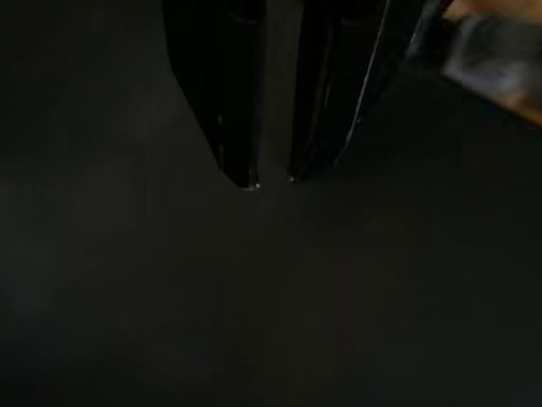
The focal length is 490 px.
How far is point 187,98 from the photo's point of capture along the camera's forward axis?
0.293ft

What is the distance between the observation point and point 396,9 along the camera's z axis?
0.234ft

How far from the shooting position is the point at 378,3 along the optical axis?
8.0 centimetres

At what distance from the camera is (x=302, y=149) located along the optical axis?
0.079m

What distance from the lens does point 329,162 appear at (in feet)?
0.303

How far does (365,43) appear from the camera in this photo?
7.8 cm

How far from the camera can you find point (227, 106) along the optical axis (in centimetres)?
8.5

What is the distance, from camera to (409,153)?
3.64 inches
